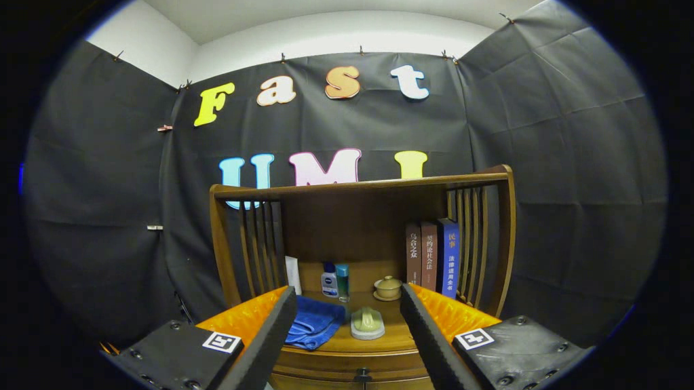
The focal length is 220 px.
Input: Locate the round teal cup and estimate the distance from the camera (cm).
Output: I'd need a view that shows the round teal cup, and this one doesn't.
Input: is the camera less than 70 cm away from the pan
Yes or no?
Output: I can't answer that: there isn't a pan in the photo.
Input: Locate the folded blue towel with one point.
Output: x=315, y=324
Input: Looking at this photo, what's the depth of the lidded cup (cm)?
Output: 57.0 cm
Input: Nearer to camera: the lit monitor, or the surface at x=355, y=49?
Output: There isn't a lit monitor in this view.
